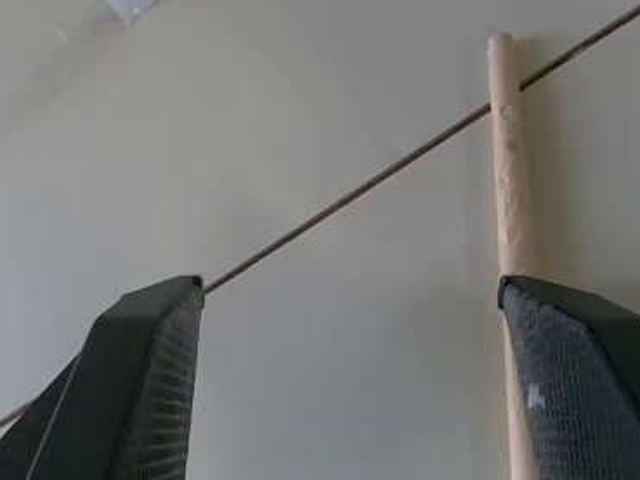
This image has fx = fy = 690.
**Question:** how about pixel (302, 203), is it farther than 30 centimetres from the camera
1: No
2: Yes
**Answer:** 1

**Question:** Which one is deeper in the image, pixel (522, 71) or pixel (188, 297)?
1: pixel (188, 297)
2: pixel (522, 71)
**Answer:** 2

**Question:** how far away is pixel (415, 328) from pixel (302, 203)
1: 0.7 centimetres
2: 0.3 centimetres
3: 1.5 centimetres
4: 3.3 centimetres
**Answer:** 4

